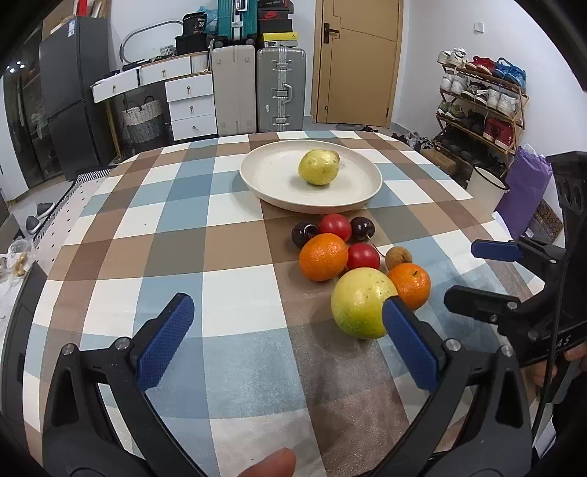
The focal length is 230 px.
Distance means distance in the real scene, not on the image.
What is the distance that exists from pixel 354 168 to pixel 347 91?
2.013 metres

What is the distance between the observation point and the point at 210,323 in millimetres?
159

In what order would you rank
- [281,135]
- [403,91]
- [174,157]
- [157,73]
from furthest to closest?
[403,91] > [157,73] > [281,135] > [174,157]

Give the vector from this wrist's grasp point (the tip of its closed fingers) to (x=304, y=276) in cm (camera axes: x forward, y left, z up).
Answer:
(6.7, -1.6, -0.6)

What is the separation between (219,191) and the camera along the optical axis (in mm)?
295

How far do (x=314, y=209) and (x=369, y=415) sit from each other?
19.6cm

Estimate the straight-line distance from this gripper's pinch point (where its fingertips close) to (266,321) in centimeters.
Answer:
5.1

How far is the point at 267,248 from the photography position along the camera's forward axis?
222 millimetres

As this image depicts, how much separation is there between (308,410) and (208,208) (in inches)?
9.44

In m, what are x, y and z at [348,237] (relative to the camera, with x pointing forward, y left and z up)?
(0.213, -0.059, -0.007)

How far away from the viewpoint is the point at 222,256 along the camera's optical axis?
0.693 ft

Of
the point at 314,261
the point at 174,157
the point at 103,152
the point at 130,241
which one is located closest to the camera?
the point at 314,261

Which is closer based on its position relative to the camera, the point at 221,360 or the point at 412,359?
the point at 412,359

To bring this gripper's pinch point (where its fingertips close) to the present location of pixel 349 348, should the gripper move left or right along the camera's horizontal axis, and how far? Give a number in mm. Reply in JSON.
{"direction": "right", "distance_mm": 47}

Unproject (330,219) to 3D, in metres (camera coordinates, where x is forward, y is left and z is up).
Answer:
(0.215, -0.041, 0.011)

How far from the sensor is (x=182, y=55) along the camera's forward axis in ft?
3.417

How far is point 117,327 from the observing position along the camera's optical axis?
143 mm

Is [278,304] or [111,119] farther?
[111,119]

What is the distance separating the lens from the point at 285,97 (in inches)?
54.20

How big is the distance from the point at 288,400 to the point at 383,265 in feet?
0.492

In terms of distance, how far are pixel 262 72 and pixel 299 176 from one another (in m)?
1.360

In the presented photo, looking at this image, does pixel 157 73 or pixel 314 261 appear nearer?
pixel 314 261

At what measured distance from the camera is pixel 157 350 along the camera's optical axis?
0.221 feet

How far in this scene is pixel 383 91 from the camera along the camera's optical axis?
1.865 meters

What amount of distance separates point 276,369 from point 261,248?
0.117 metres

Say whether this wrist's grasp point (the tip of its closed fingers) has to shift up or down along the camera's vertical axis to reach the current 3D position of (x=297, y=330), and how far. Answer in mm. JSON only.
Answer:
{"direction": "down", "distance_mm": 41}

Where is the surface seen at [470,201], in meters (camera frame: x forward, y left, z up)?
(0.306, -0.331, 0.052)
